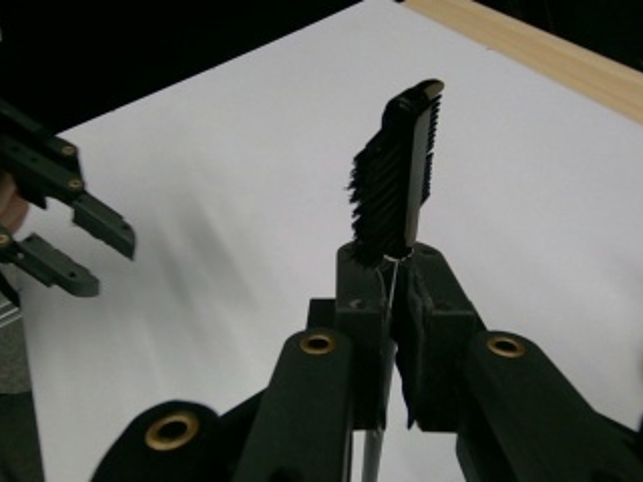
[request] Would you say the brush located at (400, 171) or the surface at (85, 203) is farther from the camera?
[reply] the surface at (85, 203)
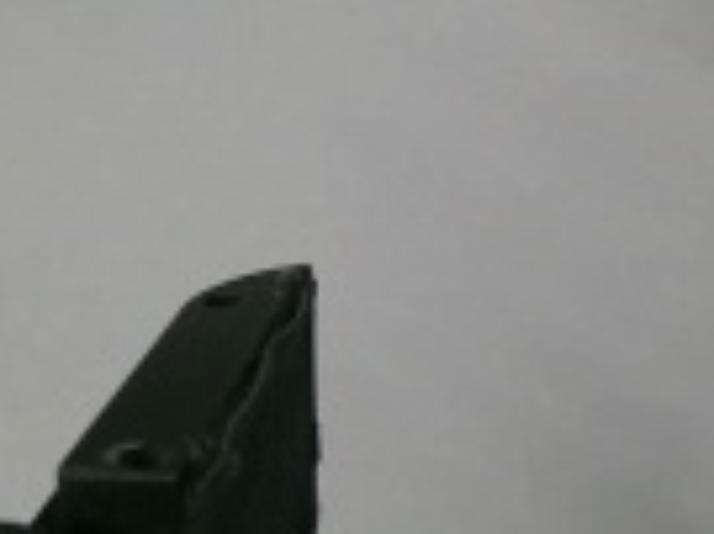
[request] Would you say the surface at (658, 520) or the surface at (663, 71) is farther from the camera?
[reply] the surface at (663, 71)
